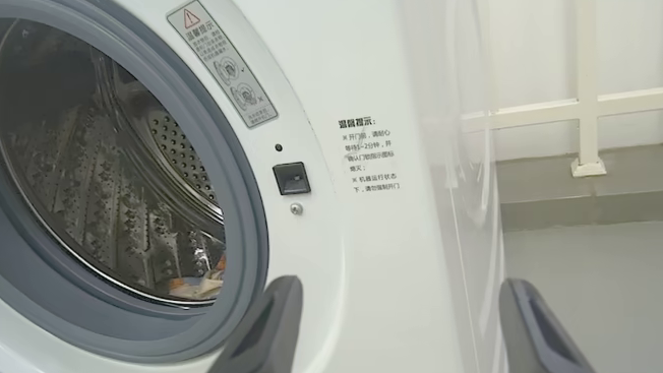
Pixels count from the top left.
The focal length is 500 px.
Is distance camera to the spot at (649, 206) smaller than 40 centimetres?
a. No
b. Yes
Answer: a.
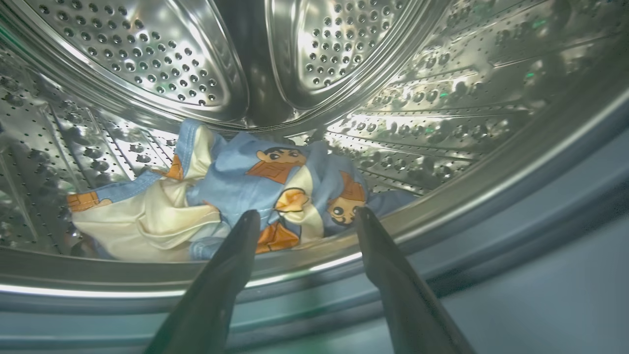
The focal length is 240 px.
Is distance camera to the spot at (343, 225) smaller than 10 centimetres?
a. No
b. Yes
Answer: a.
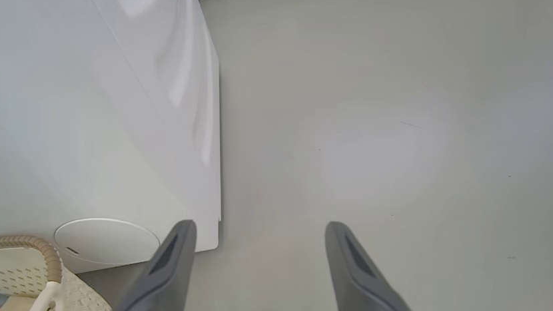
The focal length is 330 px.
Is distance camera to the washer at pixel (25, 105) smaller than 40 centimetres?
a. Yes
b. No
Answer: a.
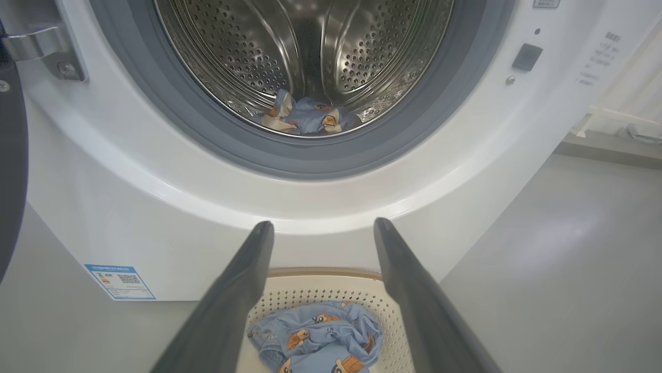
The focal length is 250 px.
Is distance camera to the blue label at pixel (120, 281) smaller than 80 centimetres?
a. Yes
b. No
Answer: a.
